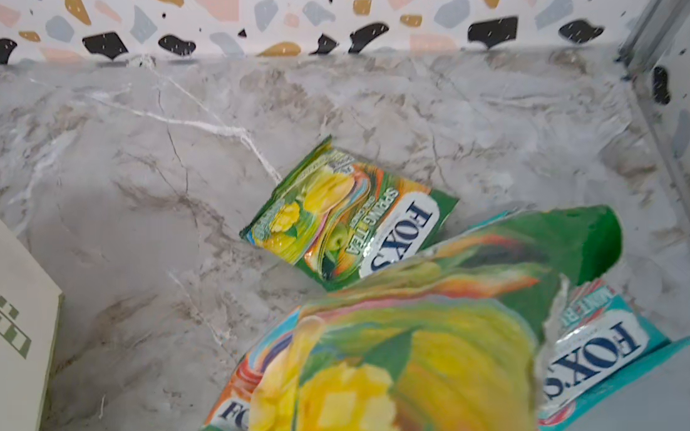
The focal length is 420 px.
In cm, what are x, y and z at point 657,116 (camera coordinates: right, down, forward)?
(35.6, -10.3, 54.1)

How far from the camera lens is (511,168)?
44.0 cm

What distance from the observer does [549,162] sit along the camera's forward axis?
1.456 feet

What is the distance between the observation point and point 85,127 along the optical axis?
1.552ft

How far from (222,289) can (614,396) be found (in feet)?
1.032

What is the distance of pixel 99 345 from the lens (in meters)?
0.334

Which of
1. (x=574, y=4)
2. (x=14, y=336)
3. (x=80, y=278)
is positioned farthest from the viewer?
(x=574, y=4)

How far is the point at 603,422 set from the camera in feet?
1.016

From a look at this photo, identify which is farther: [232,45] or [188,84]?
[232,45]

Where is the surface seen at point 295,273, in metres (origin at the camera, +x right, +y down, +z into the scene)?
(-0.046, 0.049, 0.373)

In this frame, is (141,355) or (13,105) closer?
(141,355)

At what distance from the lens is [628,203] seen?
41.7 centimetres

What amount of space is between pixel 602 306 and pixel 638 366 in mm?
41

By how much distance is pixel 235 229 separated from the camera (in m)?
0.398

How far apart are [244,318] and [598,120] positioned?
40.5 cm

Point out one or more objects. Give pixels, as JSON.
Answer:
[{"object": "mango packet", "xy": [389, 400]}]

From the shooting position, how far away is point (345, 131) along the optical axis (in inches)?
18.43

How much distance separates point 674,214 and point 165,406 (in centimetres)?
46.5
